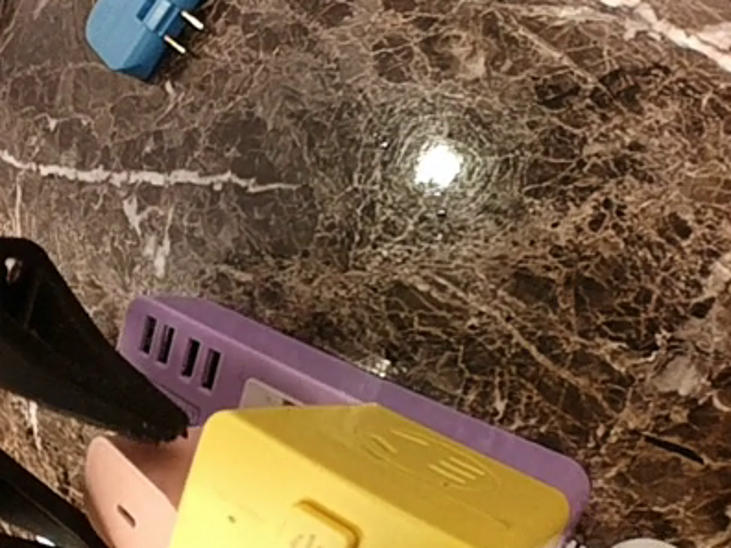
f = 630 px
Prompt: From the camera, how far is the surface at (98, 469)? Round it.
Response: 0.14m

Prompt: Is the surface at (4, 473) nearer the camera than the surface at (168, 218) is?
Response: yes

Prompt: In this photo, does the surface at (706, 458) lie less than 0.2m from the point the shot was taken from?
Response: yes

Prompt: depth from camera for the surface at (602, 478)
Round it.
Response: 0.16m

